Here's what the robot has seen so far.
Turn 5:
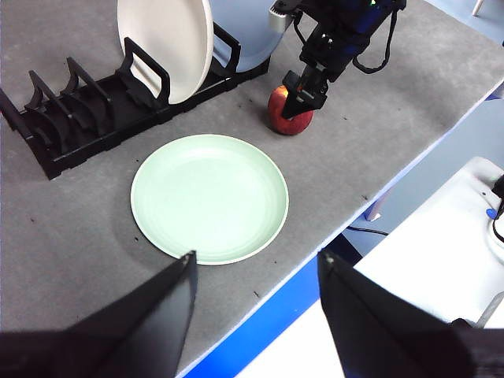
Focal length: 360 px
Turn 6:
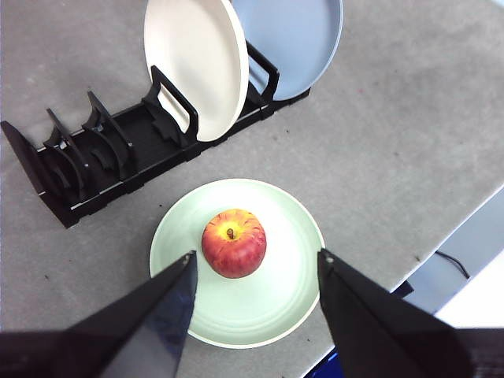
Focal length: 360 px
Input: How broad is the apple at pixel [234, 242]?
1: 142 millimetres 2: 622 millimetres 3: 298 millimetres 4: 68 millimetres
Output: 4
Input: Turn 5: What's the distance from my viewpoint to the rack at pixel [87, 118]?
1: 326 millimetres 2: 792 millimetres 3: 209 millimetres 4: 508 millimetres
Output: 4
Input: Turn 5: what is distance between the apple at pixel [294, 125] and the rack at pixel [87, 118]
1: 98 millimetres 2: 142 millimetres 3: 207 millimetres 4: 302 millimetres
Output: 4
